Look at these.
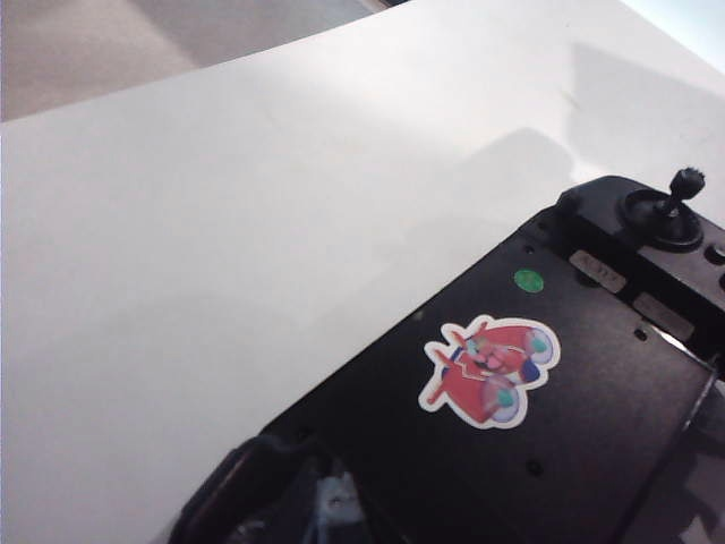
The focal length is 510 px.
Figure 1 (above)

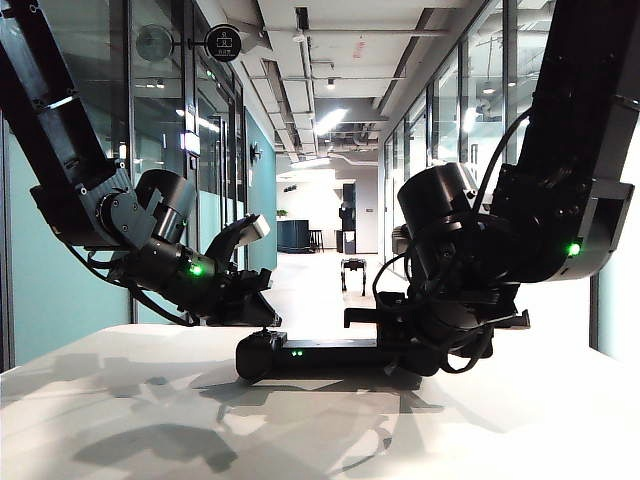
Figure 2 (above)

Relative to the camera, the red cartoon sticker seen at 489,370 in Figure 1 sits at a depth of 14.9 cm.
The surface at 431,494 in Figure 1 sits 12.2 cm from the camera.
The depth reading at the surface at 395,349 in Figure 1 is 14.7 cm.
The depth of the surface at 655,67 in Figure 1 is 34.7 cm.
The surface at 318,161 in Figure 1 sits 21.8 cm from the camera.
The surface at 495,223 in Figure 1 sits 22.5 cm from the camera.
